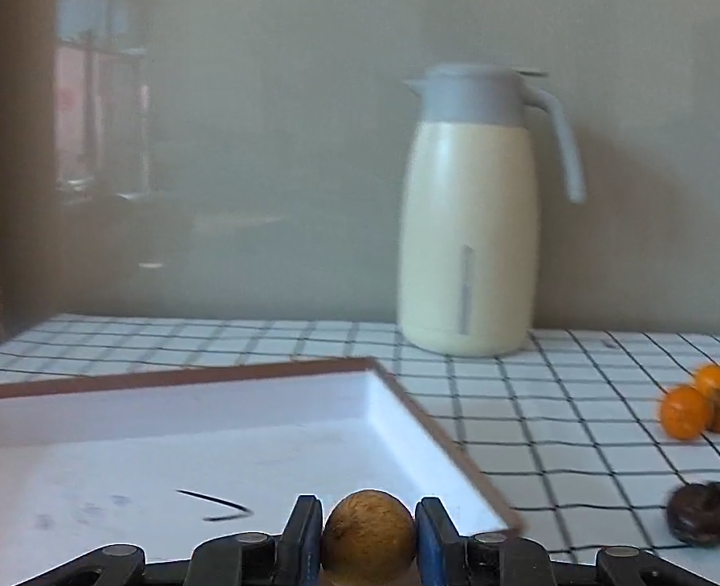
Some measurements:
How far is the surface at (x=499, y=358) from me, looking through this camera? A rough figure will do. I'd estimate 22 inches.
Checking: how far is the surface at (x=545, y=223) from my camera right now? A rough figure will do. About 26 inches from the camera.
Is the surface at (x=559, y=392) at less than 50 inches from the camera? Yes
